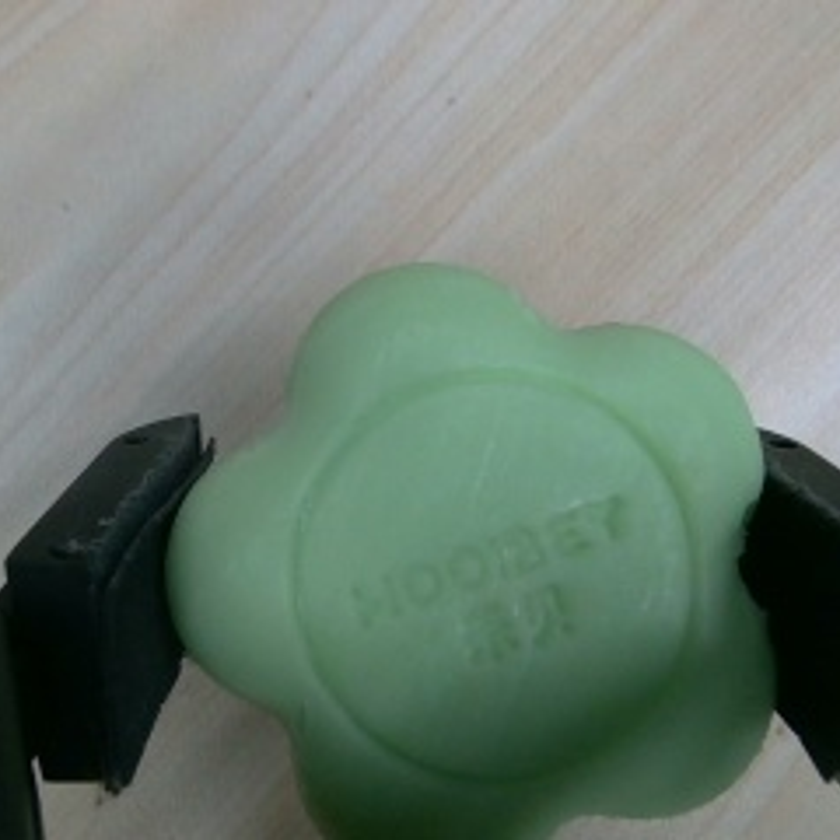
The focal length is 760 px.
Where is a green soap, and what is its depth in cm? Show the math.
Position in the image: (456, 586)
Opposite edges: (168, 560), (739, 543)
Apparent span = √((739 − 168)² + (560 − 543)²) = 571 px
Real span ≈ 5.7 cm
Depth = focal length × real span / apparent span = 760 × 5.7 / 571 = 7.6 cm
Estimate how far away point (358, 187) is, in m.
0.135
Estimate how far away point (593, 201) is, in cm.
13.7
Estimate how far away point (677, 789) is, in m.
0.075
